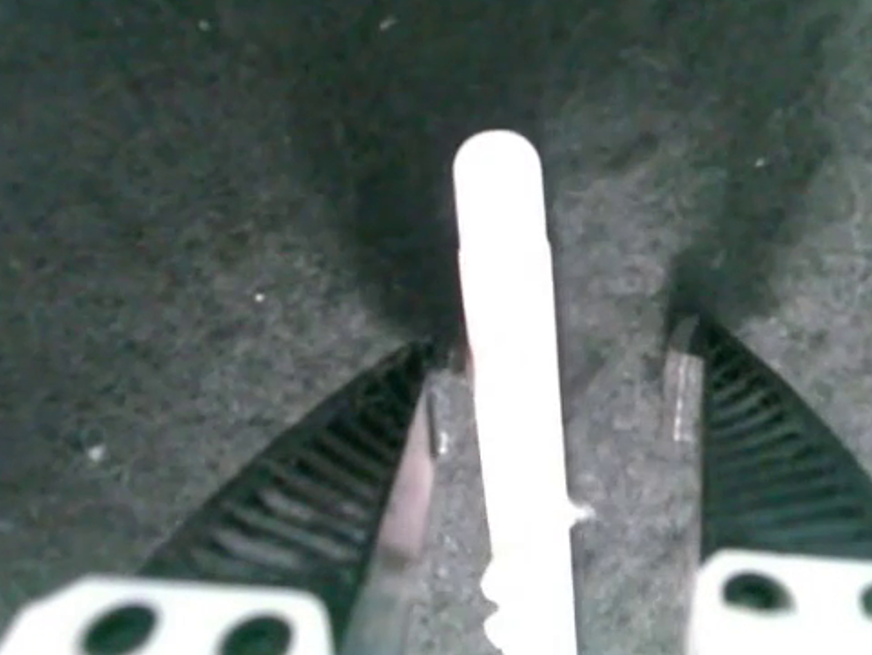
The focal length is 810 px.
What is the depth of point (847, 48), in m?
0.12
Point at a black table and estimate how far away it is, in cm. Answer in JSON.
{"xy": [164, 62], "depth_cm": 11.1}
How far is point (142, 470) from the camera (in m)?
0.14
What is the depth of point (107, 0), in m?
0.11
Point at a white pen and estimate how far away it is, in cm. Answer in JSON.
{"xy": [501, 242], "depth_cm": 12.5}
